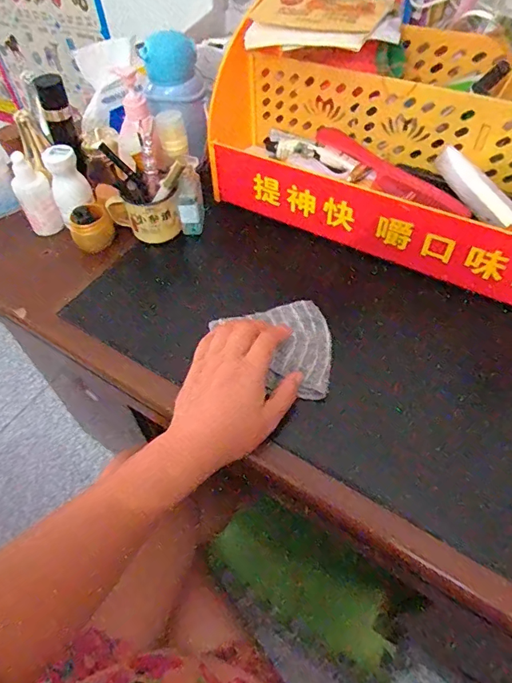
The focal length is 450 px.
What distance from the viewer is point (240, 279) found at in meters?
0.699

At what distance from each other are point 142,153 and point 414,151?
33.2cm

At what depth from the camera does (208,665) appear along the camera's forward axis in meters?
0.466

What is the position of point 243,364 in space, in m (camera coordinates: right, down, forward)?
(-0.012, 0.020, 0.427)

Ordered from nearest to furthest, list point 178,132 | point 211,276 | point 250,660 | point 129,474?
point 129,474 → point 250,660 → point 178,132 → point 211,276

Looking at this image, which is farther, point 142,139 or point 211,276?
point 211,276

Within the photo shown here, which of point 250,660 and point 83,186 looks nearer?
point 250,660

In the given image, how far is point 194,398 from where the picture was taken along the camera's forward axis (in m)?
0.416

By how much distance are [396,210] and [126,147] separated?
0.369 meters

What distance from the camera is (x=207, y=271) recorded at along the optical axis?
0.692 meters

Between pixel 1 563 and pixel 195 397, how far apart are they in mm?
197

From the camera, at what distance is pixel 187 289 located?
700mm

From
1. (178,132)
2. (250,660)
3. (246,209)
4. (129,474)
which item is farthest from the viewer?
(246,209)

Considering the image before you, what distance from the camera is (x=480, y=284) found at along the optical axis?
1.690 ft

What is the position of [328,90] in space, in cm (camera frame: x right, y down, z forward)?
(8.9, -31.0, 55.1)

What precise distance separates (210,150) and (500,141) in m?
0.336

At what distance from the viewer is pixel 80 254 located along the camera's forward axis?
0.611 m

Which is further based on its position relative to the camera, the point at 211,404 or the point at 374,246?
the point at 374,246

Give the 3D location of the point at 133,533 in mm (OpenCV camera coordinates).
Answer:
(-105, 163, 392)

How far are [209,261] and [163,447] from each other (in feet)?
1.158

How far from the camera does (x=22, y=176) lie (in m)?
0.543

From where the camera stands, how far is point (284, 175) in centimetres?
54.8

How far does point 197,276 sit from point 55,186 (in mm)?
233
